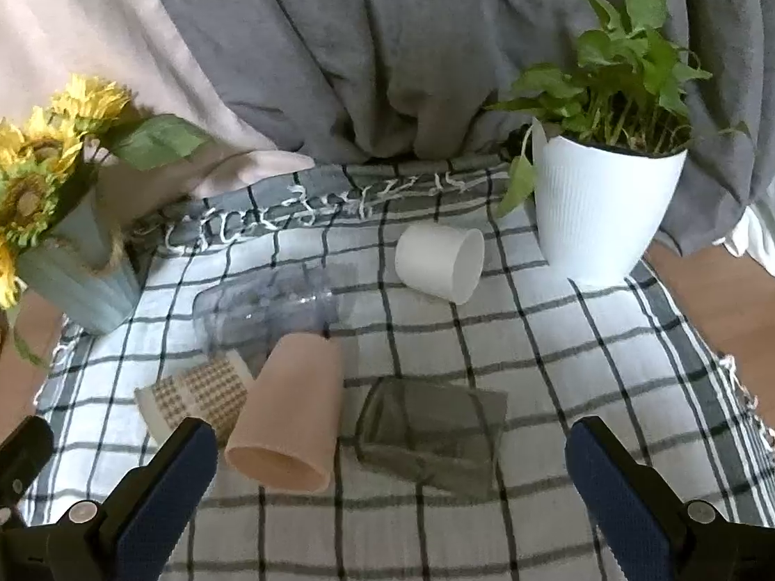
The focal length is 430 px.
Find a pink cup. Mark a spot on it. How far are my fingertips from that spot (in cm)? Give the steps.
Where the fingertips would meet: at (393, 416), depth ≈ 12.9 cm
Pink cup: at (281, 444), depth ≈ 24.6 cm
Forward = object depth - fingertip depth = 24.6 - 12.9 = 11.7 cm
Right of the fingertips ≈ -6.7 cm
Down from the fingertips ≈ 5.3 cm
Distance = sqrt(forward^2 + right^2 + down^2) = sqrt(11.7^2 + (-6.7)^2 + 5.3^2) = 14.5 cm
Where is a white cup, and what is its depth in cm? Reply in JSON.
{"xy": [440, 261], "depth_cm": 35.5}
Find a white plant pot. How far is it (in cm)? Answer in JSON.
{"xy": [602, 204], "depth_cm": 30.5}
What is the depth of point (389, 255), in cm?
44.6
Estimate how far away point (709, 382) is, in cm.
28.8
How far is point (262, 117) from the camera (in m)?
0.502
